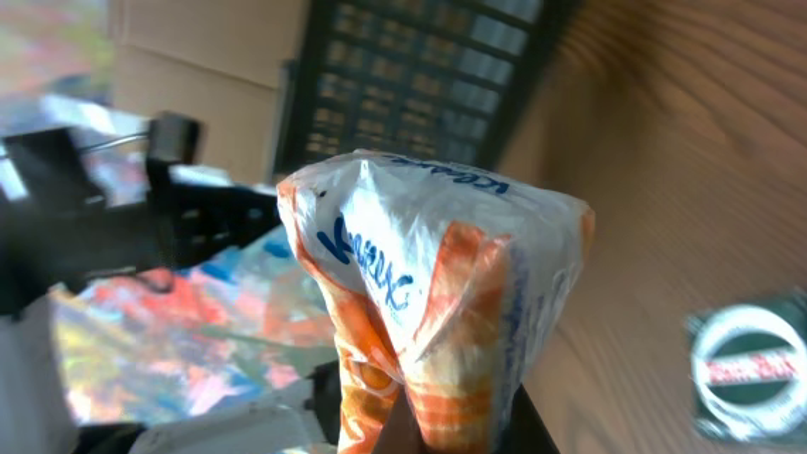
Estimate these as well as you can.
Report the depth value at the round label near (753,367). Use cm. about 20.6 centimeters
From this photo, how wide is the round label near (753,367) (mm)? about 58 millimeters
